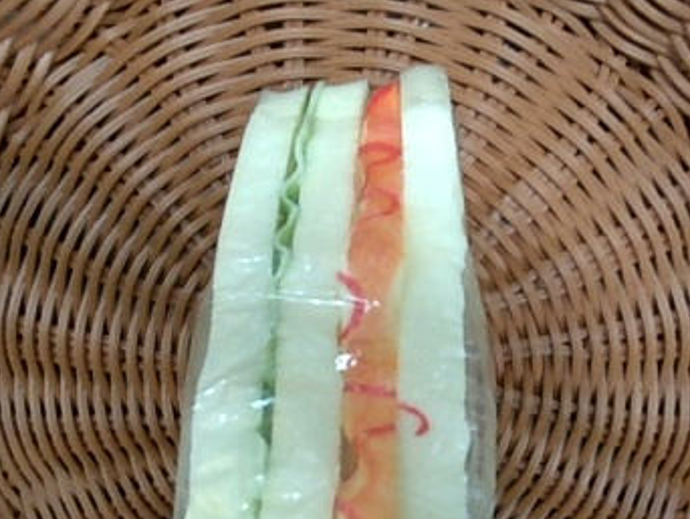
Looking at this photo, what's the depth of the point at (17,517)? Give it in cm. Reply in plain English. Measured from the camera, the point at (17,517) is 24 cm away.
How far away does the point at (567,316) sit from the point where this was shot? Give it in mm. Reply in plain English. The camera sees the point at (567,316) at a depth of 204 mm.
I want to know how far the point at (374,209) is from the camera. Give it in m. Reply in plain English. The point at (374,209) is at a depth of 0.16 m.
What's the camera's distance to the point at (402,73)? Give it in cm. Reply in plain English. The point at (402,73) has a depth from the camera of 18 cm.
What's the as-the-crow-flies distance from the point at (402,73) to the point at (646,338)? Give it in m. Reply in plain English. The Euclidean distance from the point at (402,73) to the point at (646,338) measures 0.09 m.
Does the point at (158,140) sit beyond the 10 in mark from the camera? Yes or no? No.
